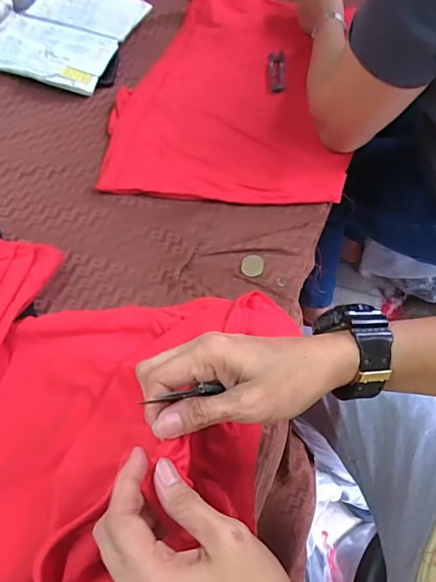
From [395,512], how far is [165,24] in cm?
87.5

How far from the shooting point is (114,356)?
1.632 feet

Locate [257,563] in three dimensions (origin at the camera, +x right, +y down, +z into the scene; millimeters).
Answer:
(22, 151, 237)

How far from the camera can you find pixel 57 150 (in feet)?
2.418

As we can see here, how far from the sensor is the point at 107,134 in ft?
2.404

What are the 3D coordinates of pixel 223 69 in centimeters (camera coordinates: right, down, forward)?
(1.1, -34.9, 78.2)

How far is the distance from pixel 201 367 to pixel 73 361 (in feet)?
0.869

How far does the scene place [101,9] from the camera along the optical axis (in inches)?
35.09

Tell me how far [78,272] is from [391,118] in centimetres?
42.0

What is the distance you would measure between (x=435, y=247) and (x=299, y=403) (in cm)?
54.0

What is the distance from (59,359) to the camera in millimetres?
507

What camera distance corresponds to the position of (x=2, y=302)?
1.739 ft

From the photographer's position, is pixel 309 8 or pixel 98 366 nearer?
pixel 98 366

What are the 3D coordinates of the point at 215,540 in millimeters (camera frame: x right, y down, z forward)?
(-1, 139, 241)

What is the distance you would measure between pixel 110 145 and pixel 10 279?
274 millimetres

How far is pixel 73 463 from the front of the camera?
32.8 cm

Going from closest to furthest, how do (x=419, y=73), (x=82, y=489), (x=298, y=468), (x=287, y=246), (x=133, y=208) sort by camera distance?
(x=82, y=489) → (x=419, y=73) → (x=287, y=246) → (x=133, y=208) → (x=298, y=468)

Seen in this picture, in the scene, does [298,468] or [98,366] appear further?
[298,468]

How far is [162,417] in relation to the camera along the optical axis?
11.04 inches

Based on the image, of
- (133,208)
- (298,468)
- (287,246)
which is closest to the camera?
(287,246)

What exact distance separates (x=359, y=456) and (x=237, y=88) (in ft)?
1.882

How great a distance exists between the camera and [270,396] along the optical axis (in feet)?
0.907
